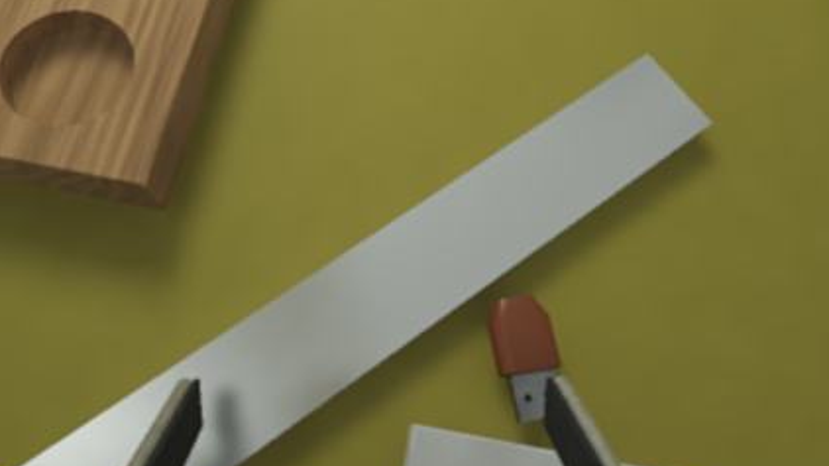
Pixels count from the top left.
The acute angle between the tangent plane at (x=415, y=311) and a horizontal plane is 0°.
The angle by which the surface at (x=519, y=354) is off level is 2°.
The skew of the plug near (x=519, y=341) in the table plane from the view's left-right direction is 80°.
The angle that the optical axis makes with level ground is 72°.
